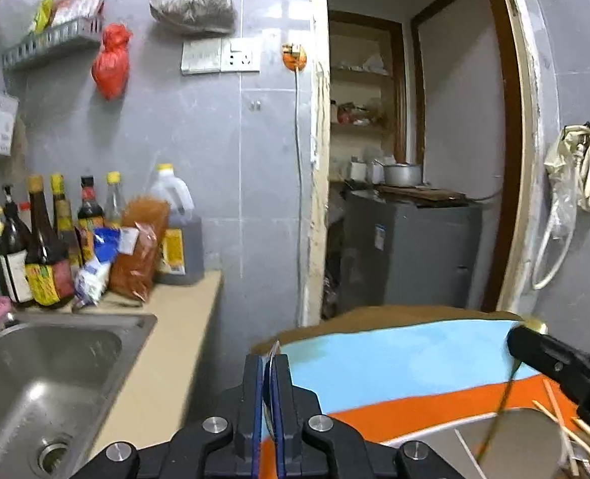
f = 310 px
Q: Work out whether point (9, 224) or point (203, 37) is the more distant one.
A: point (203, 37)
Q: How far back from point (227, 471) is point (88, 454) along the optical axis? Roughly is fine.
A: 14 centimeters
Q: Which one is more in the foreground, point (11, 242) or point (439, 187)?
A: point (11, 242)
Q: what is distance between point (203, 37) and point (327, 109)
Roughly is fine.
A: 33 centimeters
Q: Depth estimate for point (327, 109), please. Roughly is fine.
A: 68 centimeters
